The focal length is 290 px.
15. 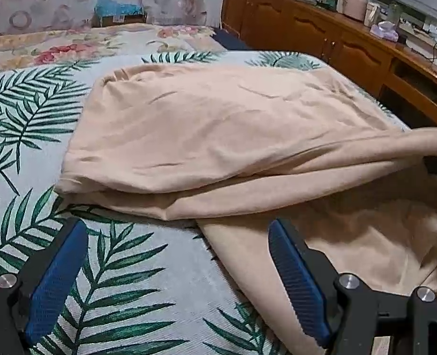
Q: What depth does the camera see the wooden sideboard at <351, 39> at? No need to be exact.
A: 50 inches.
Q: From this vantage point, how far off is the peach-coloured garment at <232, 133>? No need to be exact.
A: 9 inches.
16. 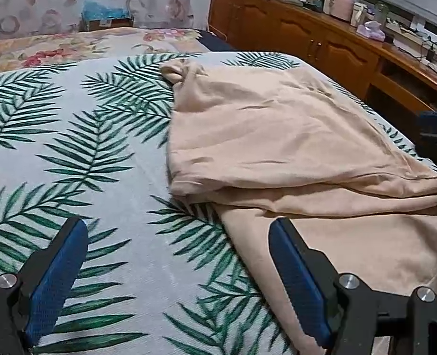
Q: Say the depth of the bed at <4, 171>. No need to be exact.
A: 7 inches.
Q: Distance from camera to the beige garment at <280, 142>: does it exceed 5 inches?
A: Yes.
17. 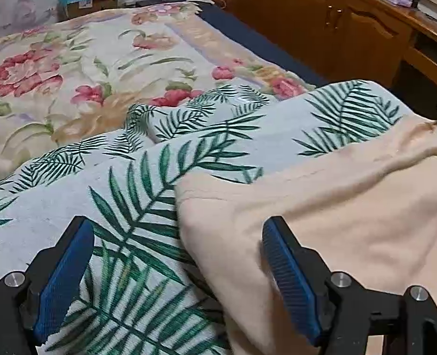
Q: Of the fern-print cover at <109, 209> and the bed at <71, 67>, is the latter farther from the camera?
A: Yes.
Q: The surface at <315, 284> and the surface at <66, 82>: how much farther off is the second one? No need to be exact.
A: 23 inches.
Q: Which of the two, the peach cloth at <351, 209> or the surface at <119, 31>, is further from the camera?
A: The surface at <119, 31>.
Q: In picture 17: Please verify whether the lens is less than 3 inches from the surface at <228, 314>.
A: No.
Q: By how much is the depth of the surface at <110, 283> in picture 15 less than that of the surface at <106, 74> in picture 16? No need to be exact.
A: 7 inches.
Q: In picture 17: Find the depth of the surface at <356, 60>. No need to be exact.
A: 45 inches.
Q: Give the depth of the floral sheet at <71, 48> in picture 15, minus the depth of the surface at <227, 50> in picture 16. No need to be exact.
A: -13 inches.
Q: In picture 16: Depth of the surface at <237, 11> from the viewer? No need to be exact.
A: 73 inches.
